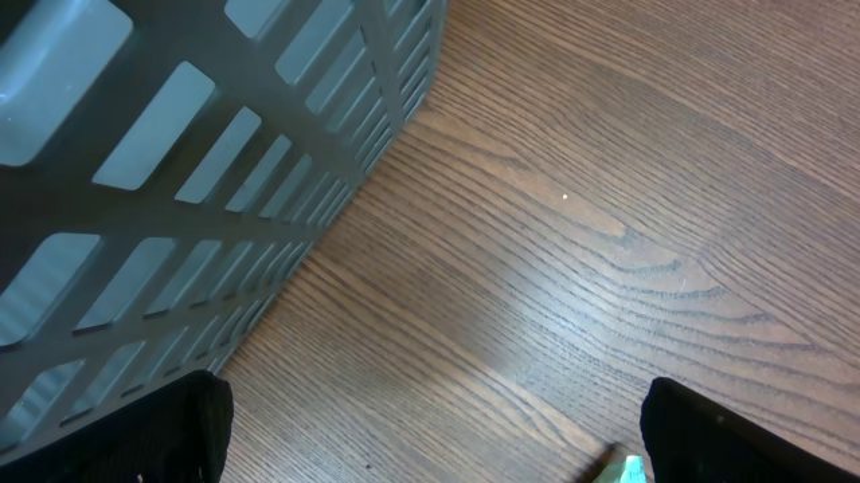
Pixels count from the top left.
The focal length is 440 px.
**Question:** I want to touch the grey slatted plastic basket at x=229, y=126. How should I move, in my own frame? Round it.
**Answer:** I'd say 5 centimeters to the left, 5 centimeters up and 4 centimeters forward.

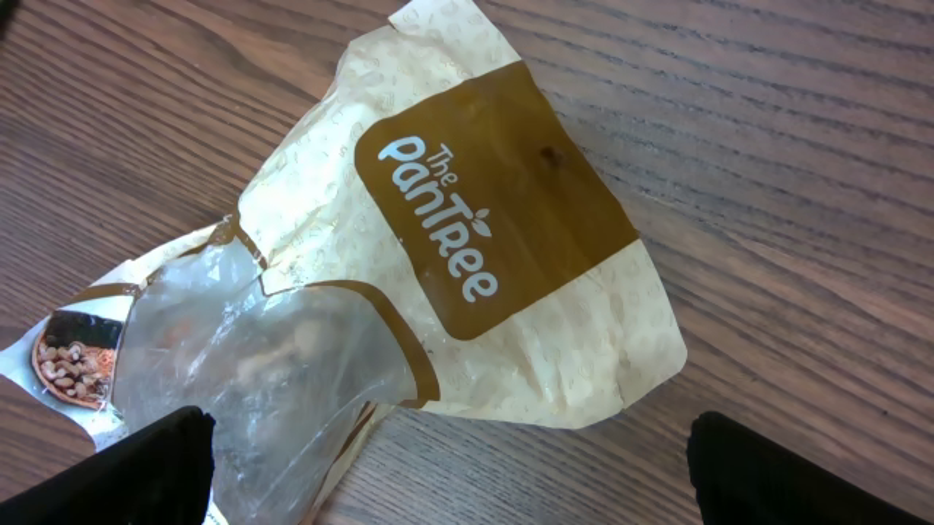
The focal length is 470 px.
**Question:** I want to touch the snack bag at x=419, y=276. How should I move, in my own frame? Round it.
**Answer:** I'd say 1 centimeter to the left, 1 centimeter up and 4 centimeters forward.

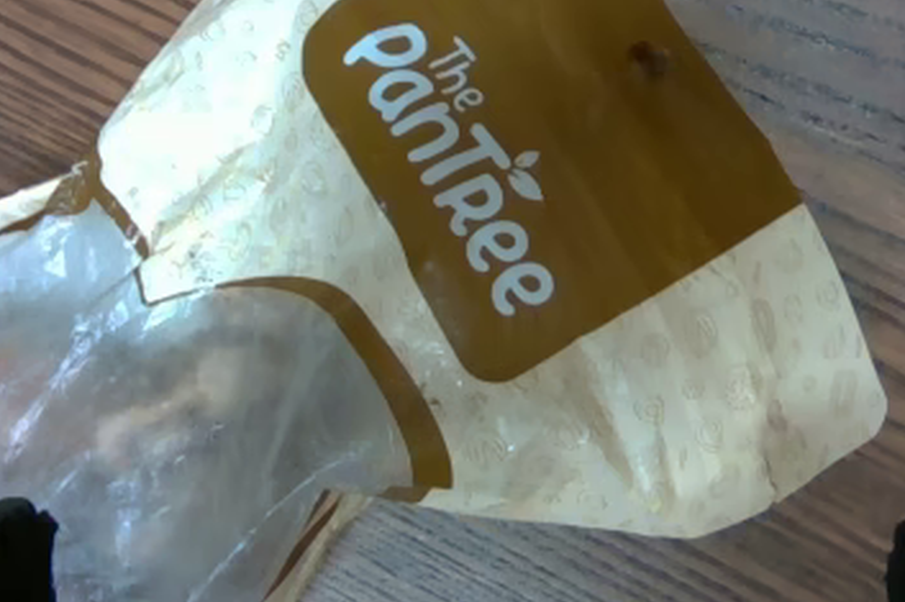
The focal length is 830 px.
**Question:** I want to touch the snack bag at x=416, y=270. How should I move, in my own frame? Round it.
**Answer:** I'd say 1 centimeter to the left, 1 centimeter up and 4 centimeters forward.

